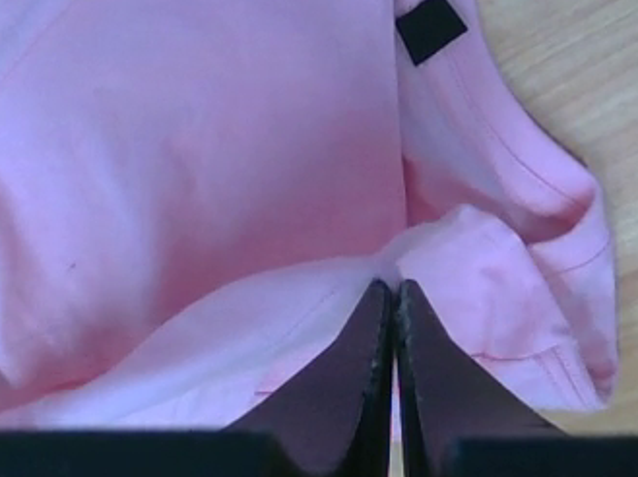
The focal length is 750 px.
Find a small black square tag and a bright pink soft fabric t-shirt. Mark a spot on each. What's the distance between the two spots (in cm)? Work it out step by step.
Small black square tag: at (431, 30), depth: about 24.1 cm
Bright pink soft fabric t-shirt: at (158, 107), depth: about 25.7 cm
Offset in the image plane: about 9.6 cm
Depth offset = 25.7 - 24.1 = 1.6 cm
Total distance = sqrt(offset in the image plane^2 + depth offset^2) = sqrt(9.6^2 + 1.6^2) = 9.7 cm
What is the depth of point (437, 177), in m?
0.263
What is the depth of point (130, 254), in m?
0.279
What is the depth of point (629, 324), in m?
0.283
